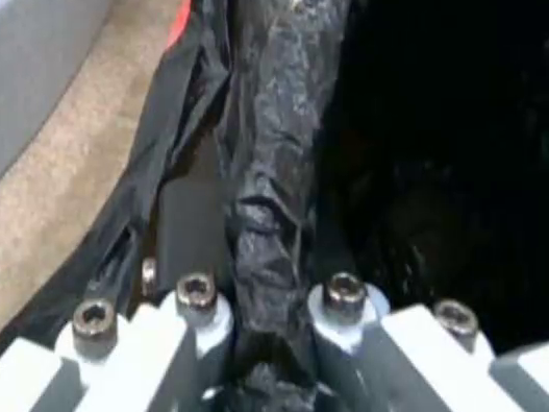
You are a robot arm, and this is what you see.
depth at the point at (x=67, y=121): 67.9cm
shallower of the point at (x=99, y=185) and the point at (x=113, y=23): the point at (x=99, y=185)
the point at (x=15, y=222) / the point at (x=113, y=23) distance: 33.9cm
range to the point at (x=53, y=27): 62.4cm
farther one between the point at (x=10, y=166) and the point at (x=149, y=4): the point at (x=149, y=4)
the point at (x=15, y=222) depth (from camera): 57.8cm
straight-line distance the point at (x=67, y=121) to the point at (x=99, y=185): 10.6cm
